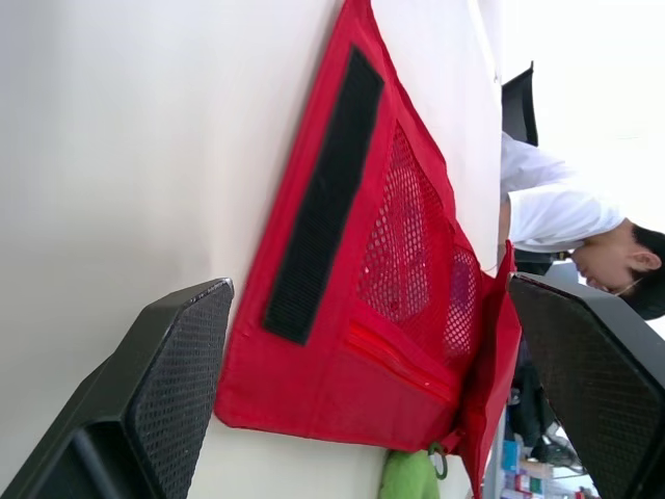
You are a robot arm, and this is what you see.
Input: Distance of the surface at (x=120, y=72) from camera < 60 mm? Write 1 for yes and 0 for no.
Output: 0
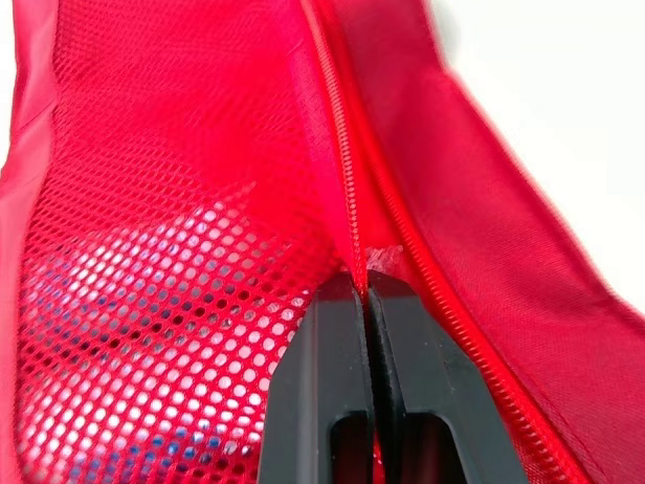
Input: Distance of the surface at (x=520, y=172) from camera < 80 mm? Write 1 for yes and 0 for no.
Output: 0
